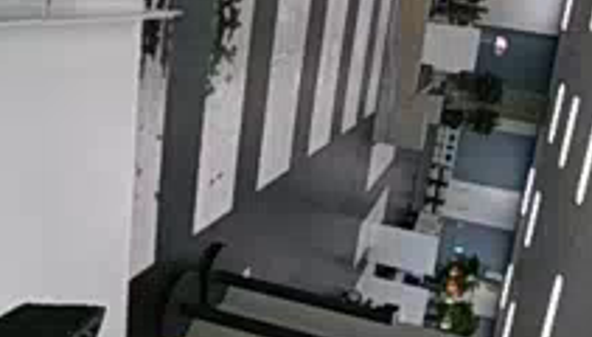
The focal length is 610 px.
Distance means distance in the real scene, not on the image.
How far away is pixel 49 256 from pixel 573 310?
7708 millimetres

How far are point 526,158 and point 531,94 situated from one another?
1.542 m

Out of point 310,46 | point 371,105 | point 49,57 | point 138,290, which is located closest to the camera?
point 49,57

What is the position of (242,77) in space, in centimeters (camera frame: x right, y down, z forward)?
(-24.7, -43.0, 286.2)

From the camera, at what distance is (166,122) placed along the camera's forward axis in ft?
7.492

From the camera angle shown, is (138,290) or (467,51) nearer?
(138,290)

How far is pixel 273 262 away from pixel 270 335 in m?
1.477

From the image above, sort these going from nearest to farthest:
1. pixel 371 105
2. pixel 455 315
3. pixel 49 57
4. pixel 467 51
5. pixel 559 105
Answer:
1. pixel 49 57
2. pixel 371 105
3. pixel 467 51
4. pixel 455 315
5. pixel 559 105

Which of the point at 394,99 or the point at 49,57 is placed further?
the point at 394,99

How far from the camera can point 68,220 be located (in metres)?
0.580

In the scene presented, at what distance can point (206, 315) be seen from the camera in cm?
259.2

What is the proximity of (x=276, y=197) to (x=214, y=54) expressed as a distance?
55.98 inches

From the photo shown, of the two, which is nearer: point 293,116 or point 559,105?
point 293,116

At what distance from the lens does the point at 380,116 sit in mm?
6694

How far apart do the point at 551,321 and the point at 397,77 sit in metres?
4.206

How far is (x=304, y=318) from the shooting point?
3.178 m

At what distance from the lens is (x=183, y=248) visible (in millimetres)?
2645

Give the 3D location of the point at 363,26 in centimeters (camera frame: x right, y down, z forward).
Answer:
(57.1, -119.9, 508.2)

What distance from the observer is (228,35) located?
261.3 centimetres

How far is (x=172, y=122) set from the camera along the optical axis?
2.314 metres

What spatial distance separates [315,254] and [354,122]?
1265 mm

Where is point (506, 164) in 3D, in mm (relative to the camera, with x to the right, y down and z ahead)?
(5073, -104, 14448)

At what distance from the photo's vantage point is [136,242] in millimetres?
2241
